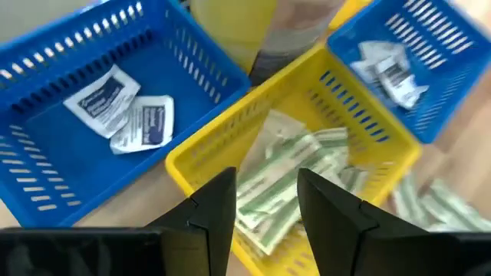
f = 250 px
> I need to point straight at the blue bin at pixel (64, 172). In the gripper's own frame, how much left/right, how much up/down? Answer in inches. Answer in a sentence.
The gripper should go 5.7 in left and 1.2 in down.
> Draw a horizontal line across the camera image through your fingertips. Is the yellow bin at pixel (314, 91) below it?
No.
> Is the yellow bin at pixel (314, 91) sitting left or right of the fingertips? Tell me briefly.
Easy: right.
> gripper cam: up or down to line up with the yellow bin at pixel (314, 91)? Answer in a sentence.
Move the hand up.
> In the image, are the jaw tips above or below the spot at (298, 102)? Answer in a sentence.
The jaw tips appear below the spot at (298, 102) in the image.
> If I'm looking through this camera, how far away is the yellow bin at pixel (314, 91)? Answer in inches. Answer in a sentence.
It's 8.8 in away.
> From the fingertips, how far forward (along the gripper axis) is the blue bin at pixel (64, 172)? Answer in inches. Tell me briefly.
2.6 in forward.
